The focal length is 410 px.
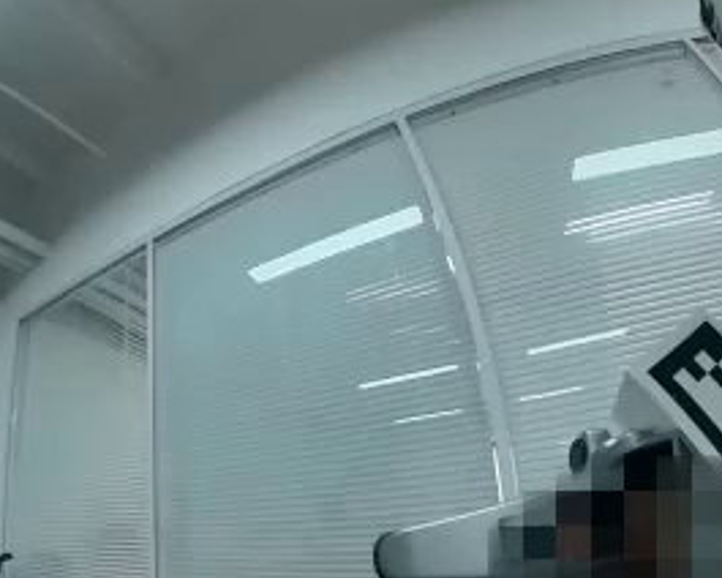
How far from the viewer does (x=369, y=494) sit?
1132mm

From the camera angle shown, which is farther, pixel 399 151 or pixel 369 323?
pixel 399 151

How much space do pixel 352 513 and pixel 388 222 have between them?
956 mm

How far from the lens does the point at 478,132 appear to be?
157.1 cm

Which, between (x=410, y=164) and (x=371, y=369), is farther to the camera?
(x=410, y=164)

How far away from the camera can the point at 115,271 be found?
6.369 feet

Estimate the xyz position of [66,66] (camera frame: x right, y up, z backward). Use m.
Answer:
(-1.718, 1.636, -2.266)

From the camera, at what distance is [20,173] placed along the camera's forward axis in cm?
257.4

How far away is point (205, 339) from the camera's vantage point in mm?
1546

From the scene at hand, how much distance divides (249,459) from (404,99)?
1.49 meters

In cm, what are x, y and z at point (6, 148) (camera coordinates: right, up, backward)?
(-215.4, 113.0, -211.3)

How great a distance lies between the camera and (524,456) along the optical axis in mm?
1083

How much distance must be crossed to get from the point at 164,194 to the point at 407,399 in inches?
63.11

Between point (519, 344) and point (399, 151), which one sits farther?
point (399, 151)

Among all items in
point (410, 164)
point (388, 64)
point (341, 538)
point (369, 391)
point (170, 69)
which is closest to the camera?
point (341, 538)

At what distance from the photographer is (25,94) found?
2.23 metres

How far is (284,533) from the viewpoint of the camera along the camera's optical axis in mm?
1123

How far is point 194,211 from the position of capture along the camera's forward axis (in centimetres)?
183.2

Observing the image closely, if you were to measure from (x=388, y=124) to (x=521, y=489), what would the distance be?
130.1 cm

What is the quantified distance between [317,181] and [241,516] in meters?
1.29

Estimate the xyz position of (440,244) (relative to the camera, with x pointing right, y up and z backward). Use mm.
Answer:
(248, 142, -1431)

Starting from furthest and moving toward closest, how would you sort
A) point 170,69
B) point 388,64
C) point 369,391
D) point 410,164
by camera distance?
point 170,69 > point 388,64 > point 410,164 > point 369,391

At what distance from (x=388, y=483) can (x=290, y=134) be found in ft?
4.87
